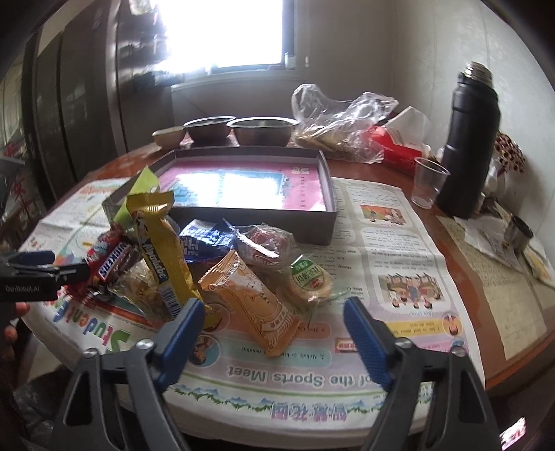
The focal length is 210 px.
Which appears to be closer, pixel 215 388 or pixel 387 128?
pixel 215 388

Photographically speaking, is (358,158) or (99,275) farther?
(358,158)

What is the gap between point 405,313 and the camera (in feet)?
0.497

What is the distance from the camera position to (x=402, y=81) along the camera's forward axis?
85.4 centimetres

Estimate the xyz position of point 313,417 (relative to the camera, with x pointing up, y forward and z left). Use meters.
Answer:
(-0.107, 0.096, -0.024)

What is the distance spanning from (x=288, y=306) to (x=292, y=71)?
4.697ft

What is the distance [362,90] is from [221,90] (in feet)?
3.058

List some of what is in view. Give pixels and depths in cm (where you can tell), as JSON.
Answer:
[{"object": "yellow bar", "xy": [158, 250], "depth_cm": 13.6}, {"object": "orange pack", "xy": [255, 304], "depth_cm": 13.3}, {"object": "flask", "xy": [472, 146]}, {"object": "round cracker", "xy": [307, 281], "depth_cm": 15.1}]

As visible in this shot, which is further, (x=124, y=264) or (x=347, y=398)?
(x=124, y=264)

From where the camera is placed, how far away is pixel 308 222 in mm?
201

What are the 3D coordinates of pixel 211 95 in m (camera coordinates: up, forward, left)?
(0.986, 1.129, 0.429)

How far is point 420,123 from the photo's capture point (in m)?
0.348

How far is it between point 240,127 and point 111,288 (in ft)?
1.288

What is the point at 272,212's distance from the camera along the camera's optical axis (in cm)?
19.5

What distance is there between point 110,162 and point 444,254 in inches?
35.02

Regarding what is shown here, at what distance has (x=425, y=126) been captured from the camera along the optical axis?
1.129ft

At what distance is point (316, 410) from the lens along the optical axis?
0.100 m

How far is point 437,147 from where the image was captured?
0.726 metres
